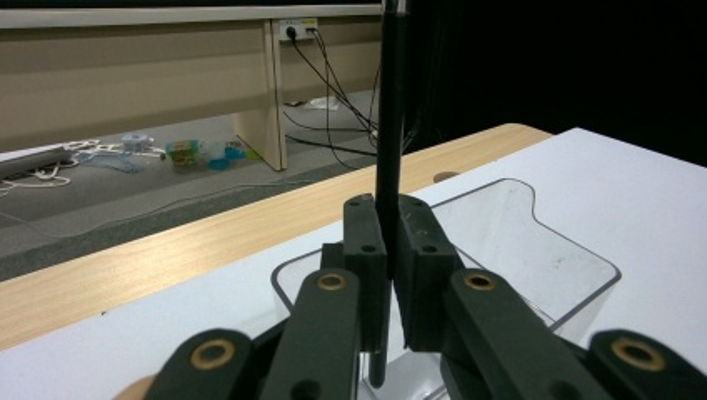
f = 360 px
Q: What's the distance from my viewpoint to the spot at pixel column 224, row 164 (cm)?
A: 179.3 cm.
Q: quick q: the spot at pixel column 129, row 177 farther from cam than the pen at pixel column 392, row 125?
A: Yes.
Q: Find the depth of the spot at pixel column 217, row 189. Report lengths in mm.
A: 1616 mm.
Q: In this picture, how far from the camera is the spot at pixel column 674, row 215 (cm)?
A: 33.7 cm.
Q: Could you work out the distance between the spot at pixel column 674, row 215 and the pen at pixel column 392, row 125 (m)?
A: 0.384 m.
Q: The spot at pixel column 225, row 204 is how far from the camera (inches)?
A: 59.7 in.
